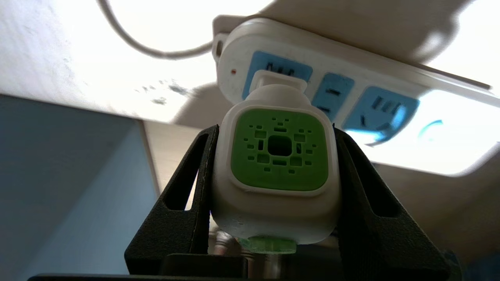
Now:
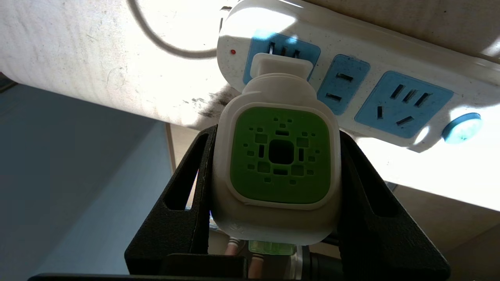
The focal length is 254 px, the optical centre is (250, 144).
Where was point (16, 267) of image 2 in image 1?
out of view
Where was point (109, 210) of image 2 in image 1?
[86, 221]
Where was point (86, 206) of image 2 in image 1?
[60, 218]
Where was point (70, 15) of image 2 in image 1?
[0, 4]
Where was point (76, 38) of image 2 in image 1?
[12, 30]
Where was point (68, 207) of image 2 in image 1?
[39, 221]
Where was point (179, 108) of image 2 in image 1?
[132, 99]
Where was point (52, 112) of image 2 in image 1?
[16, 124]
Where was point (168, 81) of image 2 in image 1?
[116, 71]
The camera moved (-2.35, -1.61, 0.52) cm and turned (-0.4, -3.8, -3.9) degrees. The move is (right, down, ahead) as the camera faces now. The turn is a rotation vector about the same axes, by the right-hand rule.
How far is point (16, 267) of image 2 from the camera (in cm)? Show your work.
In image 1: out of view, so can't triangulate
Depth by eye ≈ 73.2 cm
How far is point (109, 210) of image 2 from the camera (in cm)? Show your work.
In image 1: (86, 221)
Lens distortion: small
With the camera's turn undone = (86, 221) rotated by (0.4, 3.8, 3.9) degrees = (105, 206)
Shift in x = 105 - 109 = -4 px, too small to triangulate
Depth by eye ≈ 100.5 cm
